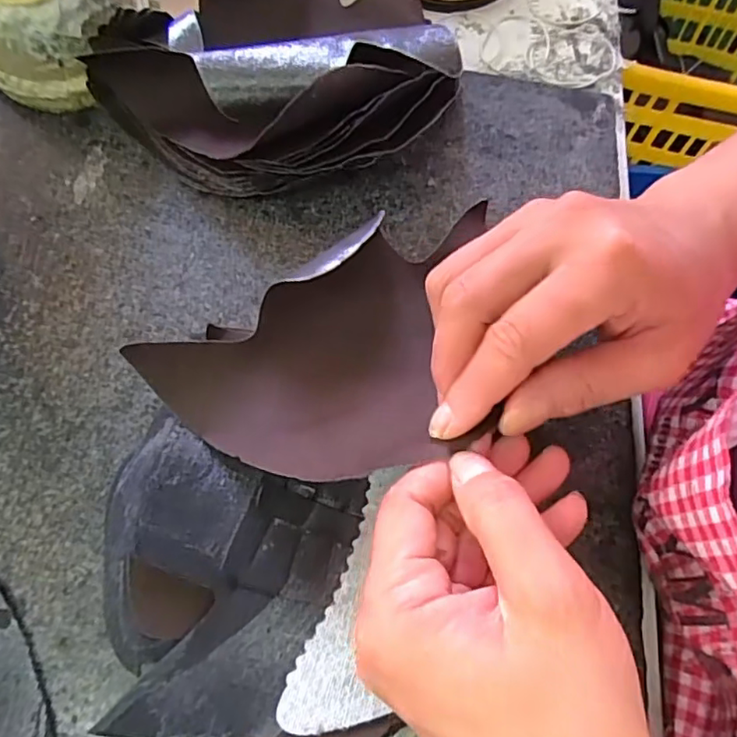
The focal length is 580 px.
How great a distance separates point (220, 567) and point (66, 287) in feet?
0.557

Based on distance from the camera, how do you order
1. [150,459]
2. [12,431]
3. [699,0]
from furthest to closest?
1. [699,0]
2. [12,431]
3. [150,459]

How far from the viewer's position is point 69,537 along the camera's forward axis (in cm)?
26.8

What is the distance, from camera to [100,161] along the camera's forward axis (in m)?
0.332

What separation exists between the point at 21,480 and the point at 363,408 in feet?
0.535

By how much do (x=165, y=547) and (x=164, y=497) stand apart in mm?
20

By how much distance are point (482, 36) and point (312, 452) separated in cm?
31.4

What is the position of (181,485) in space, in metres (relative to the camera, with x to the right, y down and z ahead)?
(-0.080, 0.050, 0.252)

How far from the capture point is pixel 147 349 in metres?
0.253

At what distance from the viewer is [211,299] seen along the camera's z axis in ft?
1.008

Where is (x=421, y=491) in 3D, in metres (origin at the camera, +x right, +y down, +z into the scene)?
(0.019, 0.043, 0.209)

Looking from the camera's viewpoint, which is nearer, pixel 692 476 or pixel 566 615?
pixel 566 615

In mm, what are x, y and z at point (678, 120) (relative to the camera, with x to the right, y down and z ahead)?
(355, -284, 654)

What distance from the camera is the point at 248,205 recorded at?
1.062ft

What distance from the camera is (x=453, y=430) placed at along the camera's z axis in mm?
218

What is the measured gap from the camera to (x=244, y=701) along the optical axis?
24.0 cm

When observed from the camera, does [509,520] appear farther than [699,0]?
No

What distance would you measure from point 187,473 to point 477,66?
1.045 ft

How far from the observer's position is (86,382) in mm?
291

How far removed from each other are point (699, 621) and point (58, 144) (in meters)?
0.393

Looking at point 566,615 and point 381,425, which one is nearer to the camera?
point 566,615

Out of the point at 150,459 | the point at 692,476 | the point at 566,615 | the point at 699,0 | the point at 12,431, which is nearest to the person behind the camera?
the point at 566,615

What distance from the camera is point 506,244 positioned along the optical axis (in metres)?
0.211
